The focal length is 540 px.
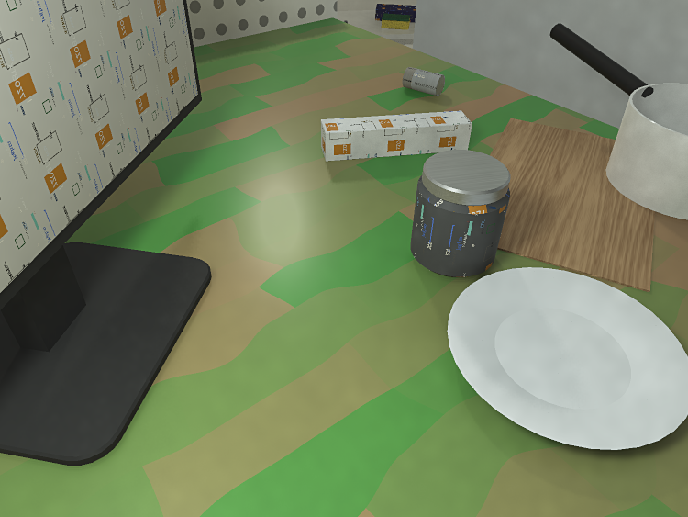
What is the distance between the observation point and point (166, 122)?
0.560 meters

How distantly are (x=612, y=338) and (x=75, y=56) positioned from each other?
48.9 centimetres

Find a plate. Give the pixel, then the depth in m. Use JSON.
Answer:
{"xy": [571, 358], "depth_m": 0.449}

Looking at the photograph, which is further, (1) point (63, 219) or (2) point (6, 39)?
(1) point (63, 219)

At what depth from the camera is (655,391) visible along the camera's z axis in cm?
41.6

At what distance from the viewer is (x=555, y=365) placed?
443mm

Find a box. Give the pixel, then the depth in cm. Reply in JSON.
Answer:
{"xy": [394, 135], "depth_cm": 69.8}

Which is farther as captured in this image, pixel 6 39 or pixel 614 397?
pixel 614 397

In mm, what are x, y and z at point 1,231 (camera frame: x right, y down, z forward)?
(-225, -18, 360)

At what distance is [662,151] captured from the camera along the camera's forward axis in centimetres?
58.7

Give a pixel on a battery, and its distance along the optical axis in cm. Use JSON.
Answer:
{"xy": [423, 81], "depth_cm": 86.2}

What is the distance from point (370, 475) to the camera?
14.66 inches

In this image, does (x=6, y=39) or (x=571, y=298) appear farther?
(x=571, y=298)

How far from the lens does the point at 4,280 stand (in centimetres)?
36.8

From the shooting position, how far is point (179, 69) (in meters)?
0.573

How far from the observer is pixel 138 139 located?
1.680ft

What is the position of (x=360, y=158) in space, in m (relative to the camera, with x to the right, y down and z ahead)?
(0.021, -0.131, 0.710)

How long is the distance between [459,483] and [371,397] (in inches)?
3.55

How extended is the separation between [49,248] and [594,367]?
437mm

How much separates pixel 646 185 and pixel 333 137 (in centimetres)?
37.2

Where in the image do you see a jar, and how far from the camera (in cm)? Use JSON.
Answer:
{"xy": [460, 212], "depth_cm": 47.5}
